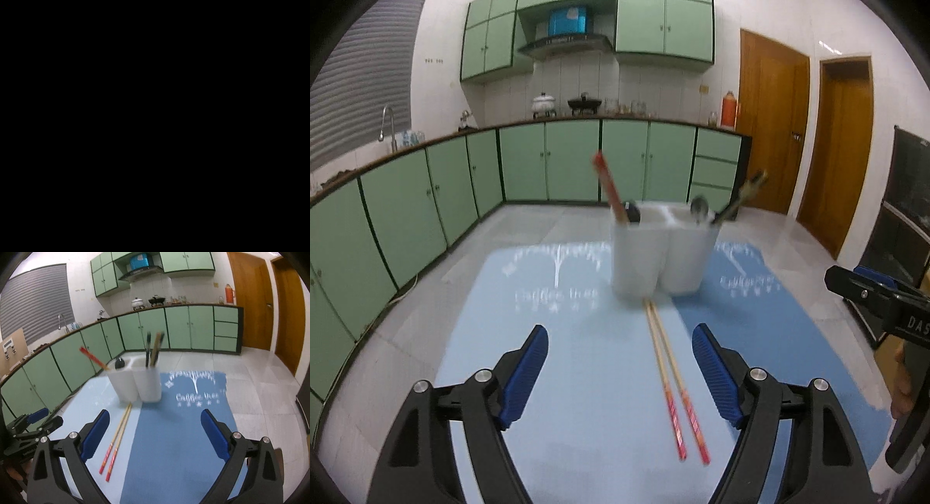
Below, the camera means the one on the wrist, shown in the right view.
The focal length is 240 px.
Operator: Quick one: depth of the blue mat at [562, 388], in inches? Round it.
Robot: around 9 inches
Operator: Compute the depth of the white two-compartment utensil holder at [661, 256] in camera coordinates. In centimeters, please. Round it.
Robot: around 32 centimeters
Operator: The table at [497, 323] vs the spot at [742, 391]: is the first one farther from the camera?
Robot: yes
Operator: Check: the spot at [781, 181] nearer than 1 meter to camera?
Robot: no
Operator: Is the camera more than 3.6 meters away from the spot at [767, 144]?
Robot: no
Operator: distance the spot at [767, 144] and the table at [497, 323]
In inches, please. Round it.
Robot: around 106 inches
